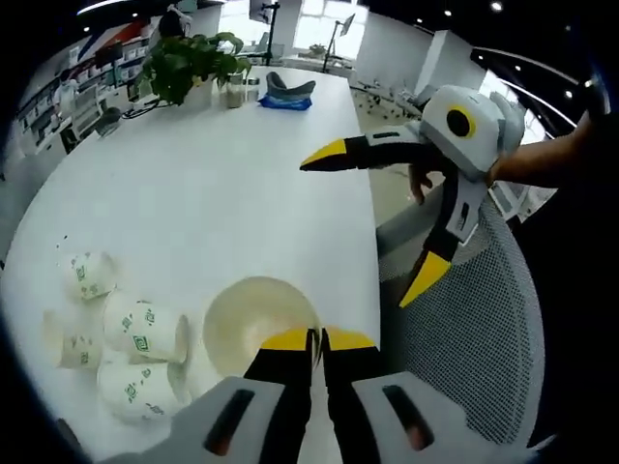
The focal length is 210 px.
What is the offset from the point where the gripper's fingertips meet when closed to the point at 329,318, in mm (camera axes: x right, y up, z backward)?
(20, -52, -99)

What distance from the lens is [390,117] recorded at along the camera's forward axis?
10.893 ft

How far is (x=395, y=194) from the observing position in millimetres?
1792

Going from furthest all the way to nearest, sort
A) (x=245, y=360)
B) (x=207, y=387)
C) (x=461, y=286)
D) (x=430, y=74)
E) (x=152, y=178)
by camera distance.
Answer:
1. (x=430, y=74)
2. (x=152, y=178)
3. (x=461, y=286)
4. (x=207, y=387)
5. (x=245, y=360)

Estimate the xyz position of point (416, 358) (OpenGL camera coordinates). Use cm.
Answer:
(12.5, -15.7, -19.3)

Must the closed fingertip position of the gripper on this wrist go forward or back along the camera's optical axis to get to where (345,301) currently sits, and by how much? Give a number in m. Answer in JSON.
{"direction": "forward", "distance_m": 0.116}

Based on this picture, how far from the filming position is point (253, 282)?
117mm

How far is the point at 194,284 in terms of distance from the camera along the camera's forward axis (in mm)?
212

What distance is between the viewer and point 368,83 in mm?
3871

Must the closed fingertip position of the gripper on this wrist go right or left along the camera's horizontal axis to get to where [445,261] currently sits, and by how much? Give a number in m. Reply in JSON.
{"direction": "right", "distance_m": 0.106}

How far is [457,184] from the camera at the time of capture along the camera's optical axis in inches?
5.67

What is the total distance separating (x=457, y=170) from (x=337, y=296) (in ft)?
0.639

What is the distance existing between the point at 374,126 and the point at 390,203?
5.808 ft

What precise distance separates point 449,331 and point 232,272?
0.905ft

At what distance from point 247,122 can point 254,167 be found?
0.231 metres

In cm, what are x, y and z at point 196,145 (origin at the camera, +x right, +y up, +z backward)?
(-27.3, 19.8, -38.8)

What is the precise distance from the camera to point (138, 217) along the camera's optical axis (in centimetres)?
24.5

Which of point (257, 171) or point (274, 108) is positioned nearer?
point (257, 171)

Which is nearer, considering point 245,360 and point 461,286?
point 245,360

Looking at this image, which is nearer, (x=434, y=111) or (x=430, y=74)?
(x=434, y=111)

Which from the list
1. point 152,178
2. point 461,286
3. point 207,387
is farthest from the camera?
point 152,178

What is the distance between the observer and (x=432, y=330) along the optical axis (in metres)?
0.202

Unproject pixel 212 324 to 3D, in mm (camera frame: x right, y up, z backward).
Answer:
(-65, -59, -108)

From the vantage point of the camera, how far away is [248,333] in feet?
0.393

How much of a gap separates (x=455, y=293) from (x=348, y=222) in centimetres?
19.3

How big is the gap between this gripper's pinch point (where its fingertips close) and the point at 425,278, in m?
0.092

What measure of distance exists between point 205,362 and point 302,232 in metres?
0.215
